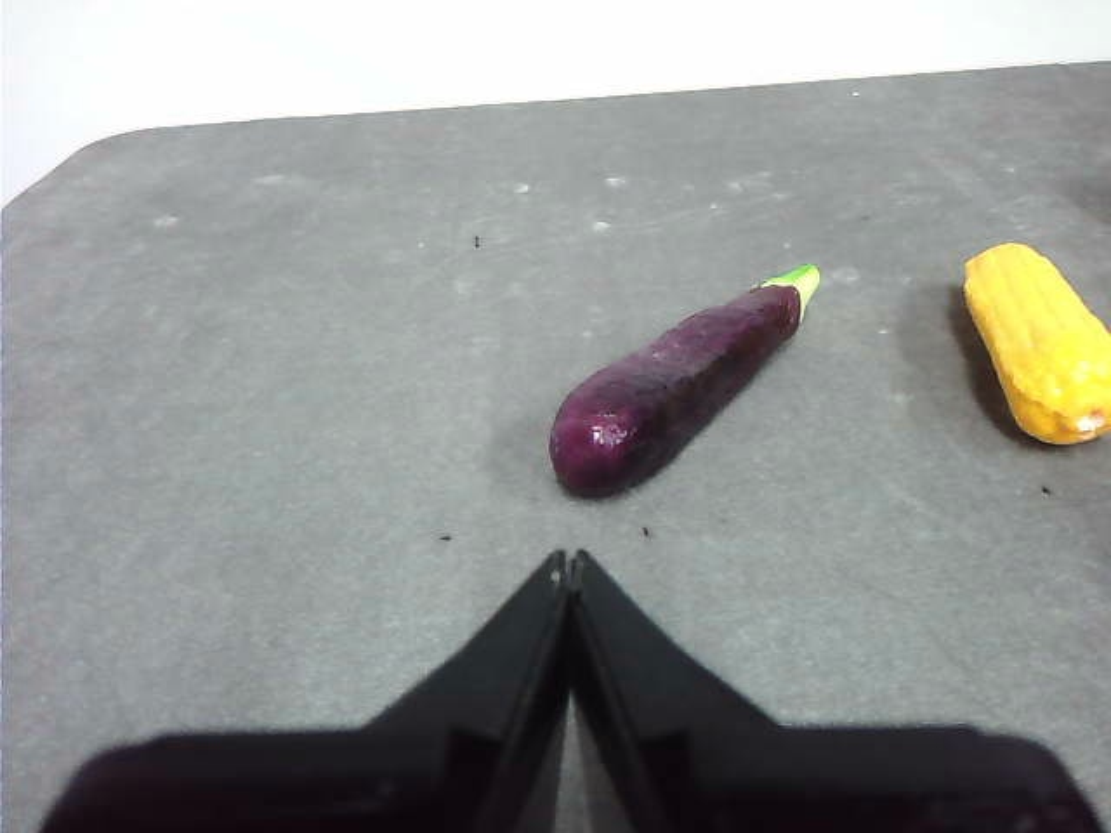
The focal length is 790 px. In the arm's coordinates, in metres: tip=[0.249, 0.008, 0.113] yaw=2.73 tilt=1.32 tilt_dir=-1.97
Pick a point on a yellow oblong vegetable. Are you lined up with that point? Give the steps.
Yellow oblong vegetable: pixel (1047, 342)
Spot straight below the gripper: below the picture
Error right in the picture ~ 0.177 m
Error up in the picture ~ 0.167 m
Picture right, in the arm's axes = (cos(yaw), sin(yaw)) = (cos(2.73), sin(2.73)) = (-0.916, 0.400)
Picture up, in the arm's axes = (-sin(yaw), cos(yaw)) = (-0.400, -0.916)
Move = error right * picture right + error up * picture up = 0.177 * (-0.916, 0.400) + 0.167 * (-0.400, -0.916) = (-0.229, -0.082) m
Goal = tip + move = (0.249, 0.008) + (-0.229, -0.082) = (0.020, -0.074) m
Length of the move = sqrt((-0.229)**2 + (-0.082)**2) = 0.243 m
Lined up (within 0.02 m)? 0.243 >= 0.02, so no
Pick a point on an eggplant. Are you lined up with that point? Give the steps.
Eggplant: pixel (631, 417)
Spot straight below the gripper: below the picture
Error right in the picture ~ 0.019 m
Error up in the picture ~ 0.131 m
Picture right, in the arm's axes = (cos(yaw), sin(yaw)) = (cos(2.73), sin(2.73)) = (-0.916, 0.400)
Picture up, in the arm's axes = (-sin(yaw), cos(yaw)) = (-0.400, -0.916)
Move = error right * picture right + error up * picture up = 0.019 * (-0.916, 0.400) + 0.131 * (-0.400, -0.916) = (-0.070, -0.112) m
Goal = tip + move = (0.249, 0.008) + (-0.070, -0.112) = (0.179, -0.104) m
Length of the move = sqrt((-0.070)**2 + (-0.112)**2) = 0.132 m
Lined up (within 0.02 m)? 0.132 >= 0.02, so no
